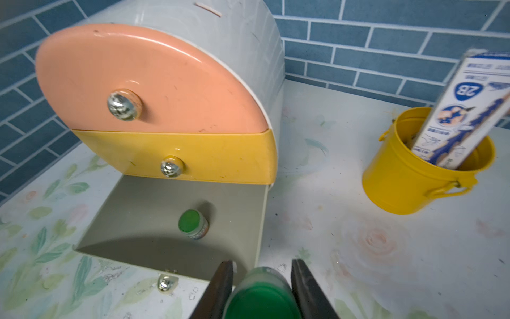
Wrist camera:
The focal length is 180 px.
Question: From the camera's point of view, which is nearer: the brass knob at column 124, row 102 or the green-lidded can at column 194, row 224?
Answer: brass knob

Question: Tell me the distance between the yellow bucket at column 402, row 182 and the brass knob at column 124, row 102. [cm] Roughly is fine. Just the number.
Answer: 31

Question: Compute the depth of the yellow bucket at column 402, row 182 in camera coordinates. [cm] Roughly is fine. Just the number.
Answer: 23

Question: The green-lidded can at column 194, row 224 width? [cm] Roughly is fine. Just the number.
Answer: 4

